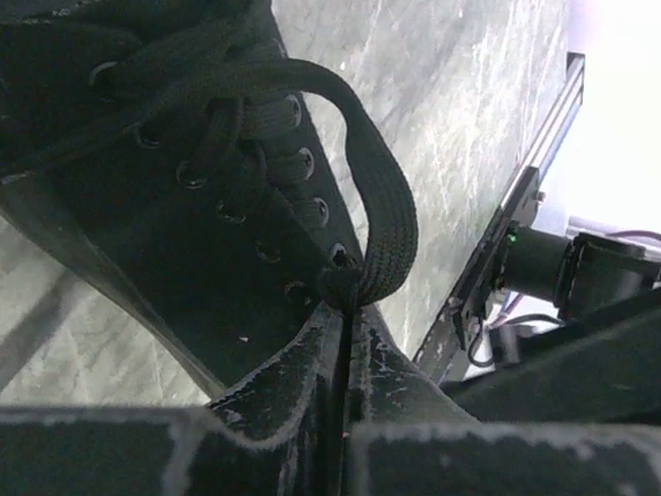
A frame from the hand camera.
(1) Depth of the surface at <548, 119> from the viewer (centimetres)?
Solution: 60.8 centimetres
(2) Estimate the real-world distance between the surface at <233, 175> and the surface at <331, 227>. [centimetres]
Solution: 3.6 centimetres
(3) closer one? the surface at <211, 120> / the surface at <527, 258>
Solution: The surface at <211, 120>
